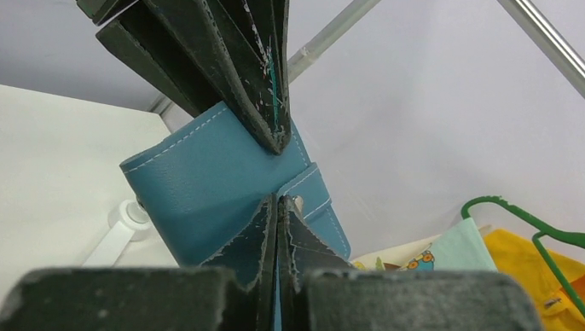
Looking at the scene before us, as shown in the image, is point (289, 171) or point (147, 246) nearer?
point (289, 171)

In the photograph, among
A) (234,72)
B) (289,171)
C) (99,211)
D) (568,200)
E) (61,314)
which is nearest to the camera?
(61,314)

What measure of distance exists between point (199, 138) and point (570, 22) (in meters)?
0.63

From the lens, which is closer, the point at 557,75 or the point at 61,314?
the point at 61,314

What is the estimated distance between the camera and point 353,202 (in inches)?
27.17

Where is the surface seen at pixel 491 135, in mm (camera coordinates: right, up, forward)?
(323, 49, 605)

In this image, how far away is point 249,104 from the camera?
136 millimetres

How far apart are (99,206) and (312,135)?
0.39 metres

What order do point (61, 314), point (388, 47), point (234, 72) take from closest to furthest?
point (61, 314) < point (234, 72) < point (388, 47)

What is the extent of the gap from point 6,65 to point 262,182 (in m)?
0.61

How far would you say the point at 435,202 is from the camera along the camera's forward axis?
637mm

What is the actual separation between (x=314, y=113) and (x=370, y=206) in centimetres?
20.7

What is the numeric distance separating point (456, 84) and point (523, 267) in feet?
1.00

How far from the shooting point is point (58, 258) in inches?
16.57

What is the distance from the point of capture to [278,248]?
93 millimetres

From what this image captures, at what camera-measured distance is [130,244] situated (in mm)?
519

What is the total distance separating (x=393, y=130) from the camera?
664 millimetres

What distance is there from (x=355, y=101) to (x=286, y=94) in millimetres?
559

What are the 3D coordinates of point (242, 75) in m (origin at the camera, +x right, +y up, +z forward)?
(-0.019, 0.034, 0.137)

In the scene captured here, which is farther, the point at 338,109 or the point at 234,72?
the point at 338,109

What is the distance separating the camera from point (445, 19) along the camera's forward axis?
2.072 ft

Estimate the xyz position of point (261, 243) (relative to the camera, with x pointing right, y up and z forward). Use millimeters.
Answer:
(-8, -20, 93)

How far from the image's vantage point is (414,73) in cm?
65.3
